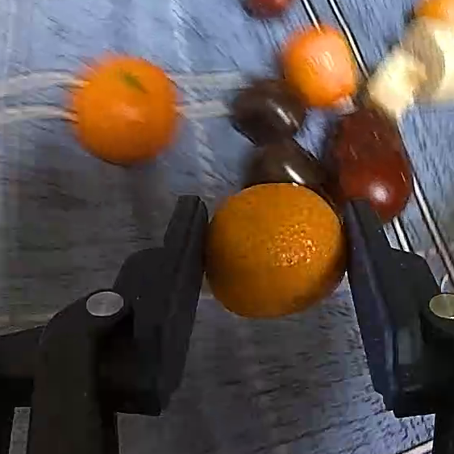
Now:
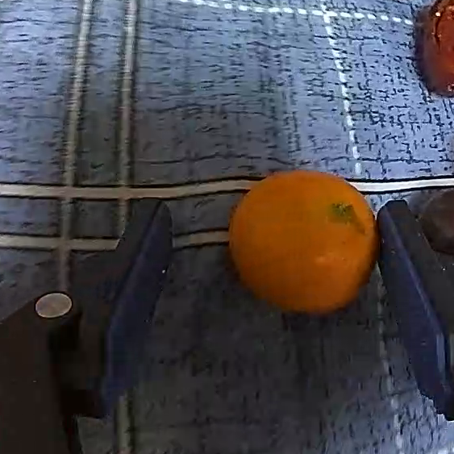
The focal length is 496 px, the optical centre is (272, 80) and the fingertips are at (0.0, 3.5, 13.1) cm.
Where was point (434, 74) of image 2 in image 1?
[251, 2]
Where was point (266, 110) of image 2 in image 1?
[117, 35]
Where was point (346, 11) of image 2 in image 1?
out of view
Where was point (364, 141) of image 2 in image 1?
[193, 52]
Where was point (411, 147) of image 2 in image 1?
[234, 56]
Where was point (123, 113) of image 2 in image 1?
[12, 43]
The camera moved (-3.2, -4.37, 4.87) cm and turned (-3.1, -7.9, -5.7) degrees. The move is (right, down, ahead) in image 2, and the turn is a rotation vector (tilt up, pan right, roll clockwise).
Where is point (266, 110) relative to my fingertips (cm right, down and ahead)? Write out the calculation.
In image 1: (117, 35)
Lens distortion: small
Without the rotation = (117, 35) rotated by (3.1, 7.9, 5.7) degrees = (195, -2)
Shift in y = -2 - 110 = -112 px
Pixels from centre = -2 - 80 = -82 px
Depth = (focal length × move down - pixels from centre × move ahead) / shift = (496 × (-4.37) - (-82) × 4.87) / (-112) = (-2167.52 - (-399.34)) / (-112) = -1768.18 / (-112) = 15.8 cm
Right of the camera = (x - centre x) × depth / focal length = (266 - 272) × 15.8 / 496 = -0.2 cm
Down from the camera = (y - centre y) × depth / focal length = (110 - 80) × 15.8 / 496 = 1.0 cm
Offset = (right, down, depth) - fingertips = (-0.2, 1.0, 15.8) - (0.0, 3.5, 13.1) = (-0.2, -2.5, 2.7) cm
Would the fingertips close on that exact spot? no
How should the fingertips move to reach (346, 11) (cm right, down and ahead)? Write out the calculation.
In image 1: out of view, so can't triangulate
Depth by eye ≈ 18.6 cm
Right of the camera = (x - centre x) × depth / focal length = (346 - 272) × 18.6 / 496 = 2.8 cm
Down from the camera = (y - centre y) × depth / focal length = (11 - 80) × 18.6 / 496 = -2.6 cm
Offset = (right, down, depth) - fingertips = (2.8, -2.6, 18.6) - (0.0, 3.5, 13.1) = (2.8, -6.1, 5.5) cm
Would the fingertips close on that exact spot? no
